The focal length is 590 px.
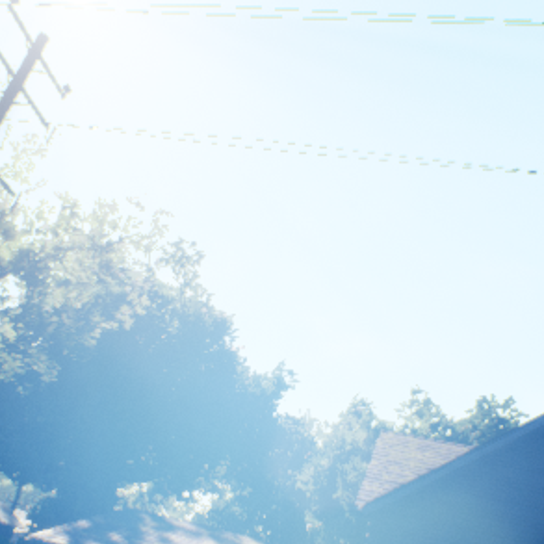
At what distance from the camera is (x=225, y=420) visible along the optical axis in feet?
162

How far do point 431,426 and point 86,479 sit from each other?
33.8 metres

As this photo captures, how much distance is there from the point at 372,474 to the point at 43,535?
11.5m

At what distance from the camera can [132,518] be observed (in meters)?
22.9

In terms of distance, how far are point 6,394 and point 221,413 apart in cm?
1721

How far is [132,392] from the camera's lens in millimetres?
47112

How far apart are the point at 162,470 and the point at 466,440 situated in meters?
29.2

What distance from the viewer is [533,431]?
18851 millimetres

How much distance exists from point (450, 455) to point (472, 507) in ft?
16.2

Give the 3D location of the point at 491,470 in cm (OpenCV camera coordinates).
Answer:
(704, 653, 1837)

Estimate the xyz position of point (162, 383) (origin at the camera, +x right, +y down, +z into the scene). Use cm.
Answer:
(-879, 933, 4665)

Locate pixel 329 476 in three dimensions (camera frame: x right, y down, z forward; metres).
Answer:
(5.54, 20.16, 55.10)

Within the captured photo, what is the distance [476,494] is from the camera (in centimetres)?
1803

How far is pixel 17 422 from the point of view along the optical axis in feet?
134

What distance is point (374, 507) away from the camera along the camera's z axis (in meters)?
18.0

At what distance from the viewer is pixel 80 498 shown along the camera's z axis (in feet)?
144

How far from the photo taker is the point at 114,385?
149 ft
